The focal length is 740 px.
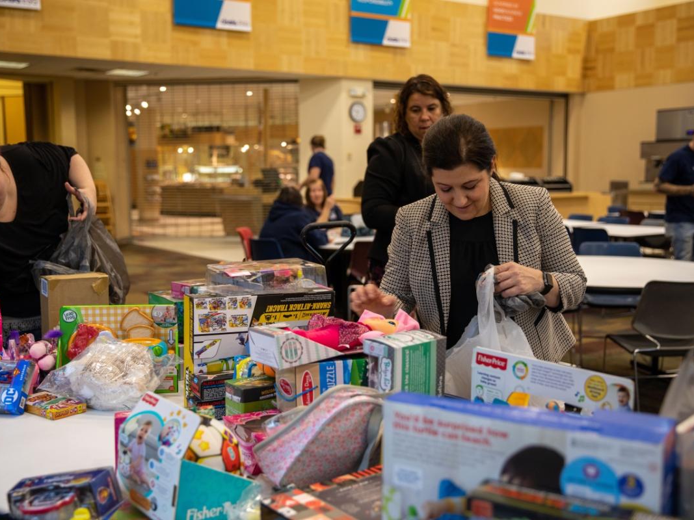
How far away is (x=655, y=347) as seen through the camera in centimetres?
402

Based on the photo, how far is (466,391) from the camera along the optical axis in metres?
1.75

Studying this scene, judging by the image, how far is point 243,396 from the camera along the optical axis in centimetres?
161

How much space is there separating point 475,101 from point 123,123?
7210 mm

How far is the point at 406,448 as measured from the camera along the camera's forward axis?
3.39ft

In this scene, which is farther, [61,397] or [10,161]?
[10,161]

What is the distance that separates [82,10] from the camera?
9.12 m

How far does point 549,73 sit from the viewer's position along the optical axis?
45.3 feet

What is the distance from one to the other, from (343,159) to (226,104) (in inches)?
105

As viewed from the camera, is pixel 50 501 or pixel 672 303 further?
pixel 672 303

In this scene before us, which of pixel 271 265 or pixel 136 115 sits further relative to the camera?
pixel 136 115

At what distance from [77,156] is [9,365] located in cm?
104

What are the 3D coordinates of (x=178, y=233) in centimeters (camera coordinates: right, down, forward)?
(-313, -50, 1388)

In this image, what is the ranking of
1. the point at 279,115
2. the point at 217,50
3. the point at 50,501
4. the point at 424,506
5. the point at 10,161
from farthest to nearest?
the point at 279,115 > the point at 217,50 > the point at 10,161 > the point at 50,501 > the point at 424,506

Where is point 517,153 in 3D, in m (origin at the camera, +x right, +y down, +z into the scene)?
(3.60, -2.26, 15.73)

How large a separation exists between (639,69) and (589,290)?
1116 centimetres

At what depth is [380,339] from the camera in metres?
1.46

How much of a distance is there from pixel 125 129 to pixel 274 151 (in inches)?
103

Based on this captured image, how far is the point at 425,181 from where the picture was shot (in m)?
3.03

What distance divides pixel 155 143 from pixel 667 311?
35.9ft

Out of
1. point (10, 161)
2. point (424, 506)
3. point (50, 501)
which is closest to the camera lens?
point (424, 506)

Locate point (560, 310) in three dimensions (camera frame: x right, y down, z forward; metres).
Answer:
(0.58, 0.14, 2.02)

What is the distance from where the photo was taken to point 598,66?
14.3 m
